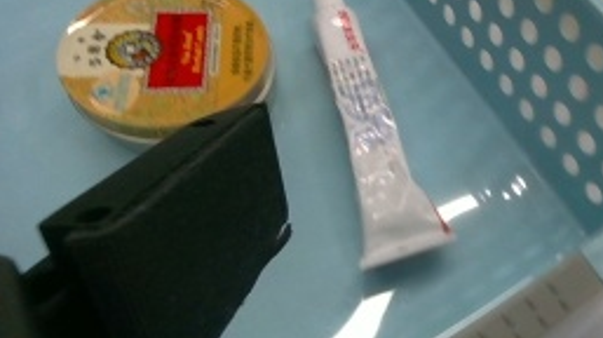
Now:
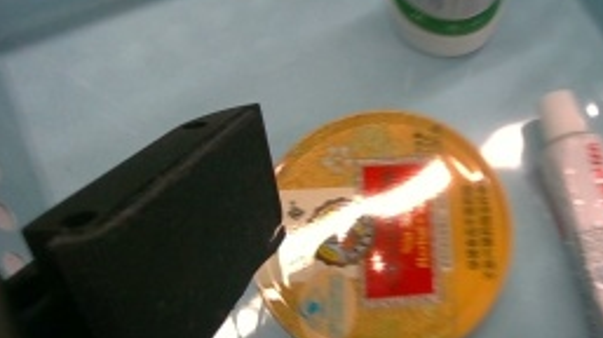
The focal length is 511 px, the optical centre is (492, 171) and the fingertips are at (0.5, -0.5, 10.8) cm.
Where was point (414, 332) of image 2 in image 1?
[182, 108]
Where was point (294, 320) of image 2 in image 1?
[87, 98]
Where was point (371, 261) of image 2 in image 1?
[155, 67]
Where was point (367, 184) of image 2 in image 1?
[159, 23]
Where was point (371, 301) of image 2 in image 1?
[151, 89]
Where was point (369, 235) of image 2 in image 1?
[156, 52]
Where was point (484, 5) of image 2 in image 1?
out of view
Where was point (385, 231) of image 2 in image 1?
[169, 50]
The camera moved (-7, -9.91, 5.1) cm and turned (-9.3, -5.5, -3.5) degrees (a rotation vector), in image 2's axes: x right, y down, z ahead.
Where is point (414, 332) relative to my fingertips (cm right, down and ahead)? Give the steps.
Same point in image 1: (182, 108)
Lens distortion: small
Without the rotation = (182, 108) rotated by (9.3, 5.5, 3.5) degrees = (243, 10)
Parallax in y = 10 − 332 = -322 px
Pixels from centre = 10 − 171 = -161 px
Depth = (focal length × move down − pixels from centre × move ahead) / parallax = (511 × (-9.91) − (-161) × 5.1) / (-322) = (-5064.01 − (-821.1)) / (-322) = -4242.91 / (-322) = 13.2 cm
Right of the camera = (x − centre x) × depth / focal length = (414 − 492) × 13.2 / 511 = -2.0 cm
Down from the camera = (y − centre y) × depth / focal length = (332 − 171) × 13.2 / 511 = 4.2 cm
Offset = (right, down, depth) − fingertips = (-2.0, 4.2, 13.2) − (0.5, -0.5, 10.8) = (-2.5, 4.7, 2.4) cm
Between the fingers? no
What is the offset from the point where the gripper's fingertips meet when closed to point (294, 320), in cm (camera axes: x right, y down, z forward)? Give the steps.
Same point in image 1: (87, 98)
Lens distortion: small
Without the rotation = (87, 98) rotated by (9.3, 5.5, 3.5) degrees = (155, -4)
Parallax in y = -4 − 320 = -324 px
Pixels from centre = -4 − 171 = -175 px
Depth = (focal length × move down − pixels from centre × move ahead) / parallax = (511 × (-9.91) − (-175) × 5.1) / (-324) = (-5064.01 − (-892.5)) / (-324) = -4171.51 / (-324) = 12.9 cm
Right of the camera = (x − centre x) × depth / focal length = (294 − 492) × 12.9 / 511 = -5.0 cm
Down from the camera = (y − centre y) × depth / focal length = (320 − 171) × 12.9 / 511 = 3.8 cm
Offset = (right, down, depth) − fingertips = (-5.0, 3.8, 12.9) − (0.5, -0.5, 10.8) = (-5.5, 4.3, 2.1) cm
Between the fingers? no
